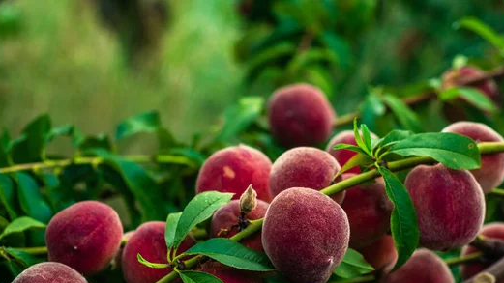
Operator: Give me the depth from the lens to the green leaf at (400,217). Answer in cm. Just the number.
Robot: 61.5
